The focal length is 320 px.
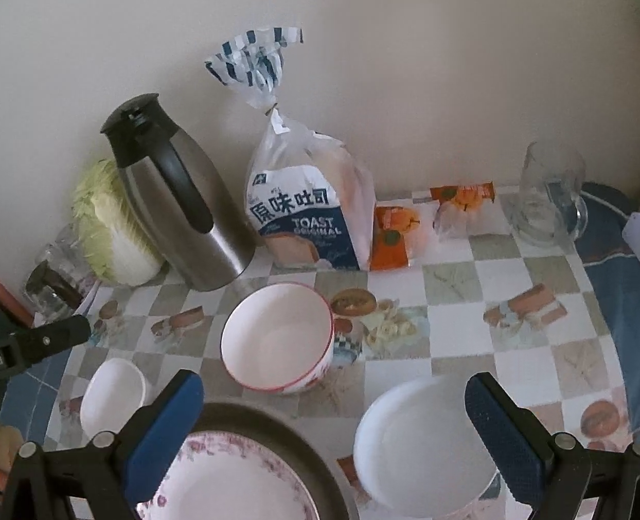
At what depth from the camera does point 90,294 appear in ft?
1.642

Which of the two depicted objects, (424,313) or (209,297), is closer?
(424,313)

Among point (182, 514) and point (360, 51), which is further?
point (360, 51)

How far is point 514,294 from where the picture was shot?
1.012 ft

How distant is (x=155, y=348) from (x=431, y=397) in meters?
0.360

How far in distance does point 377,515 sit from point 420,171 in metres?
0.435

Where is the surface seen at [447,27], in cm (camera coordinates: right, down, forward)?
(14.8, -28.2, 28.0)

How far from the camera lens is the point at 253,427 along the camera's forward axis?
236mm

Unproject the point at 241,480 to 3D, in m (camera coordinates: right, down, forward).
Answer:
(-0.072, 0.191, 0.222)

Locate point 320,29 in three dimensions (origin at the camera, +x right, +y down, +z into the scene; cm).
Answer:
(-0.2, -28.0, 30.8)

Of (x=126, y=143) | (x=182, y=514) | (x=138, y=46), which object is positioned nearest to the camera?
(x=182, y=514)

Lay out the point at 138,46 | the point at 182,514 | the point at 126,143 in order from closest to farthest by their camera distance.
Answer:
the point at 182,514
the point at 126,143
the point at 138,46

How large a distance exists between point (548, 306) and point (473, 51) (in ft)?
1.046

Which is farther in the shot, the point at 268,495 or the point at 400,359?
the point at 400,359

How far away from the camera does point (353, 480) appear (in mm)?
231

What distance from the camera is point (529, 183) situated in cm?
32.8

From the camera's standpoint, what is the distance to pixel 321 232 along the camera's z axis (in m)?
0.341

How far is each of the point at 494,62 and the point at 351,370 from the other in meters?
0.410

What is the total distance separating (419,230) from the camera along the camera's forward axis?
0.356 meters

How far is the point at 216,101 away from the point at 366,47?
8.50 inches

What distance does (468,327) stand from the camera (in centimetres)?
30.1

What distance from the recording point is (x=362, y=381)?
0.968ft

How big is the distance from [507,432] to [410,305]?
10.79 inches
